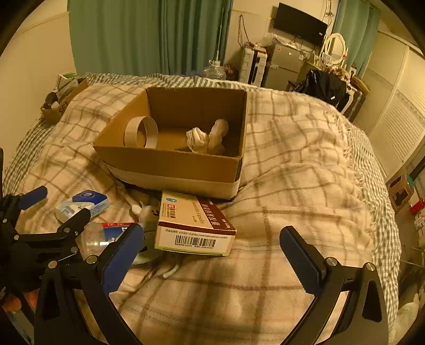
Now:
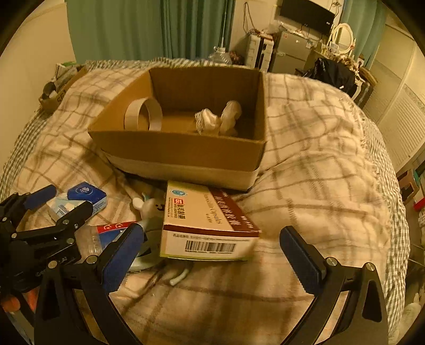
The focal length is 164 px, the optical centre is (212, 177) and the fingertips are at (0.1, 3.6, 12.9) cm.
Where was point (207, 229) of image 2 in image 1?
[192, 226]
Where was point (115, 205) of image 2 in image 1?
[116, 211]
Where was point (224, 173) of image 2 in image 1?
[209, 184]
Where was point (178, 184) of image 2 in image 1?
[171, 194]
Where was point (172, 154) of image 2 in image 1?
[166, 168]
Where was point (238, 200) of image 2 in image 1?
[223, 208]
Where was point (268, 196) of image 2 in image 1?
[249, 204]
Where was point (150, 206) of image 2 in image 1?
[147, 212]
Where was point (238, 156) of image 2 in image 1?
[220, 170]
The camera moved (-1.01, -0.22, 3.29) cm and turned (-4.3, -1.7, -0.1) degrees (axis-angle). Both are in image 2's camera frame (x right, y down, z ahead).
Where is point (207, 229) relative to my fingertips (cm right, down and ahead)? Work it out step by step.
Match in image 1: (192, 226)
Lens distortion: small
With the camera's turn undone = (192, 226) rotated by (4.3, 1.7, 0.1) degrees = (197, 213)
Disparity in y = 213 - 229 = -16 px
Pixels from centre = 213 - 177 = 36 px
Depth = (focal length * move down - pixels from centre * move ahead) / disparity = (164 * (-0.22) - 36 * 3.29) / (-16) = (-36.08 - 118.44) / (-16) = -154.52 / (-16) = 9.7 cm
Right of the camera = (x - centre x) * depth / focal length = (207 - 212) * 9.7 / 164 = -0.3 cm
Down from the camera = (y - centre y) * depth / focal length = (229 - 177) * 9.7 / 164 = 3.1 cm
From the fingertips = (right, down, depth) - fingertips = (-0.3, 3.1, 9.7) - (0.1, 3.6, 12.9) = (-0.4, -0.5, -3.2) cm
Between the fingers? maybe
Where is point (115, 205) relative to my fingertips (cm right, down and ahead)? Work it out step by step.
Match in image 1: (116, 211)
Lens distortion: too large to triangulate
Estimated depth ~ 18.7 cm
Right of the camera ~ -12.7 cm
Down from the camera ~ 3.7 cm
From the fingertips = (right, down, depth) - fingertips = (-12.7, 3.7, 18.7) - (0.1, 3.6, 12.9) = (-12.8, 0.1, 5.8) cm
Between the fingers? no
